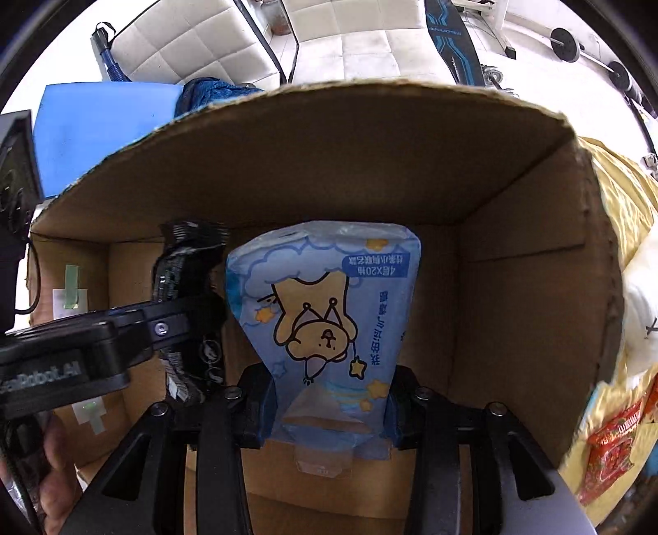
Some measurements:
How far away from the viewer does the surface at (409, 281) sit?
Around 7.4 centimeters
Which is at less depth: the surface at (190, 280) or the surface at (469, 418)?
The surface at (469, 418)
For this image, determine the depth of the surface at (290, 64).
Around 49.8 centimeters
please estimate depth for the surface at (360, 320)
Around 8.2 centimeters
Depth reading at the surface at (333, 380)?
Around 8.8 centimeters
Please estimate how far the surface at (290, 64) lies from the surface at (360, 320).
Around 73.3 centimeters
